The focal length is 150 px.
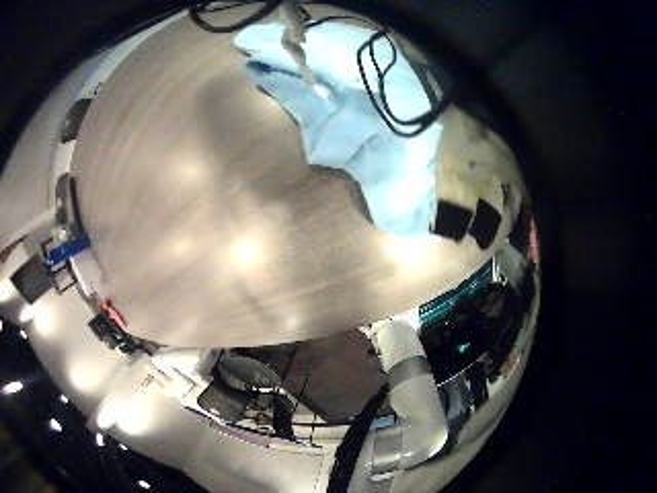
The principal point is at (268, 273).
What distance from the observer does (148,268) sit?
0.323 metres

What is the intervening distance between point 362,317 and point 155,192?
425 mm

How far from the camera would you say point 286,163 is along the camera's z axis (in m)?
0.156

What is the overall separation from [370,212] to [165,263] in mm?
374

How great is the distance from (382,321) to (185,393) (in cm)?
262.6

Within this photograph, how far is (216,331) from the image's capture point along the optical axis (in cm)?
35.0

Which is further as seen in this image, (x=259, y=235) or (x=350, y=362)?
(x=350, y=362)

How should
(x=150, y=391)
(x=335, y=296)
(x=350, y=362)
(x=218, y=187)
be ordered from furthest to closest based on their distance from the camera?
1. (x=150, y=391)
2. (x=350, y=362)
3. (x=335, y=296)
4. (x=218, y=187)

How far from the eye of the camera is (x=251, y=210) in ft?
0.640

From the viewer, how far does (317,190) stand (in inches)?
6.37

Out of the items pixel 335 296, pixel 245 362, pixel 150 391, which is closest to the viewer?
pixel 335 296

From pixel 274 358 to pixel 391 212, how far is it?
72.93 inches

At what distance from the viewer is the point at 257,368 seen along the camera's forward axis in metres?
1.050

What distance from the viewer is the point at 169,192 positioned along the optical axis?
8.40 inches

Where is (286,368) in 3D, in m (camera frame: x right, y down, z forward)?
(0.179, 0.893, 1.288)

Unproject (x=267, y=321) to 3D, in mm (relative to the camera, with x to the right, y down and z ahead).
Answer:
(1, 91, 282)

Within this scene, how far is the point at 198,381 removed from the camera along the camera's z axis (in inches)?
44.33

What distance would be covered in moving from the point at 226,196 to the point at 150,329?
629mm

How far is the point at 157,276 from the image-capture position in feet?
1.068

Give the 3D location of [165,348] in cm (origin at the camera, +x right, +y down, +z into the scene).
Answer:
(-163.0, 119.8, 201.9)

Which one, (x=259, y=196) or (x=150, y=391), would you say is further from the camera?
(x=150, y=391)

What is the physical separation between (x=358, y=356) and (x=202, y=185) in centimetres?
171.9

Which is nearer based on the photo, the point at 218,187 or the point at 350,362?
the point at 218,187
